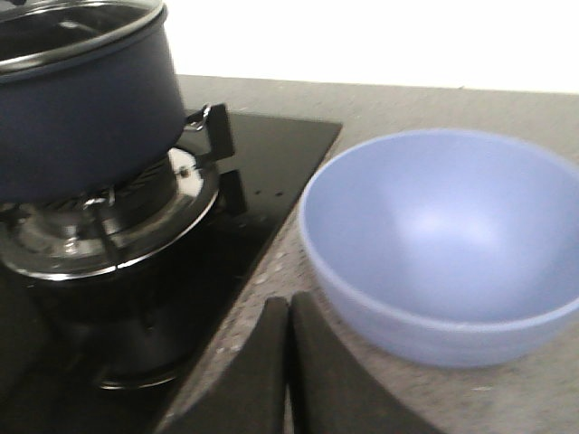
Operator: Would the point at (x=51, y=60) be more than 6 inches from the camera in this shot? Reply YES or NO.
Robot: YES
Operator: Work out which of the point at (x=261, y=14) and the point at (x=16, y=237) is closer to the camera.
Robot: point at (x=16, y=237)
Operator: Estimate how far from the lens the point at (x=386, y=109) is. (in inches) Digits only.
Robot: 18.4
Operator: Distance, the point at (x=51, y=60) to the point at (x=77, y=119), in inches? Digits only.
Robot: 1.4
